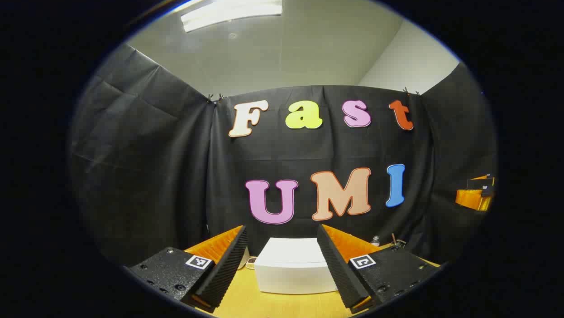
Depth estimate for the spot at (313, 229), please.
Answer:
67.9 cm, roughly.
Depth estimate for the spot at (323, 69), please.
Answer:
174.7 cm, roughly.
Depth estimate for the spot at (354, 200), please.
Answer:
67.6 cm, roughly.
